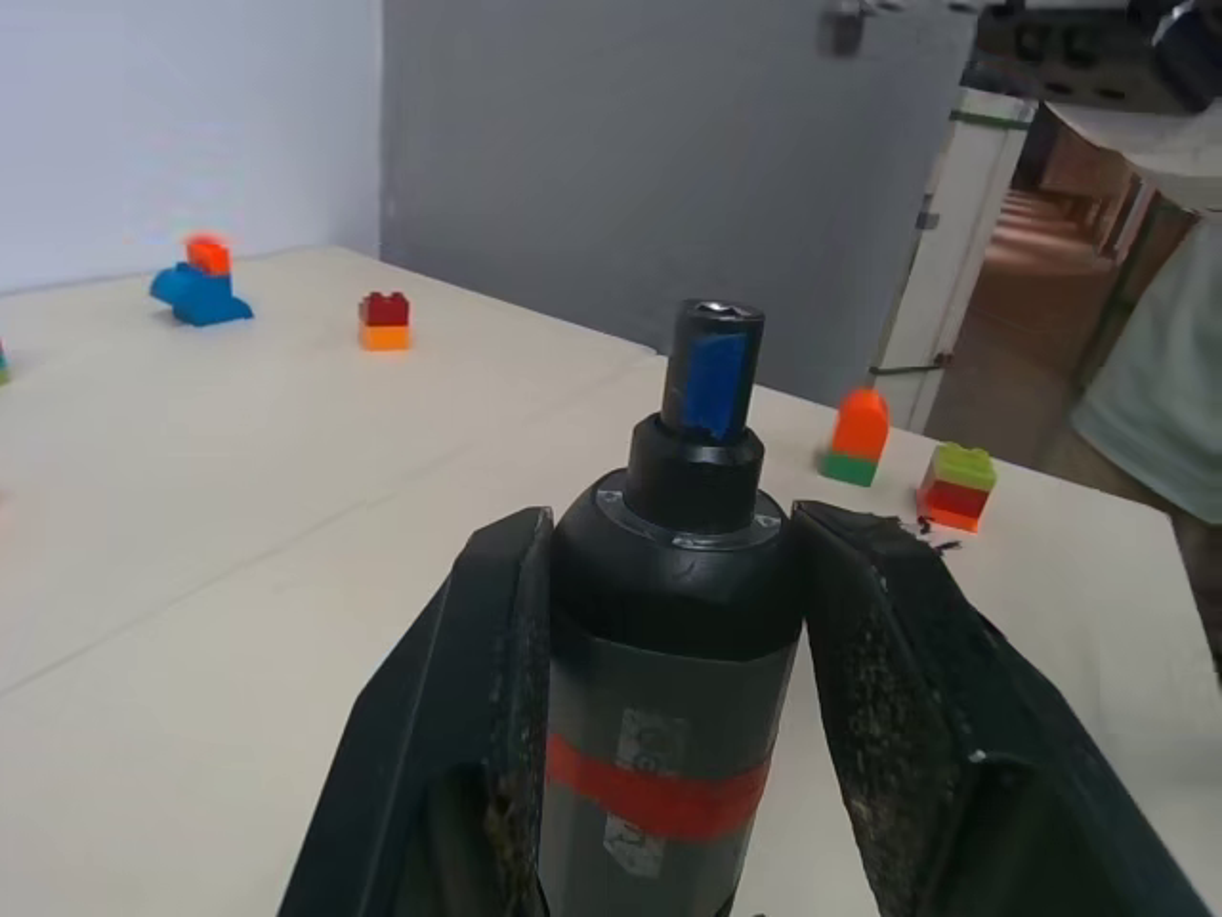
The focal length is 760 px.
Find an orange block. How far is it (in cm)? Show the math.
Pixel: (863, 425)
Opposite edges: (856, 456), (872, 389)
Size in the image = sqrt((872 - 856)^2 + (456 - 389)^2) = 69 px
Real size ≈ 4.4 cm
Depth = focal length * real size / size in the image = 760 * 4.4 / 69 = 48.5 cm
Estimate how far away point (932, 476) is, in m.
0.448
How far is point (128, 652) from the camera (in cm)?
27.6
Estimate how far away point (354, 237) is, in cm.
92.1
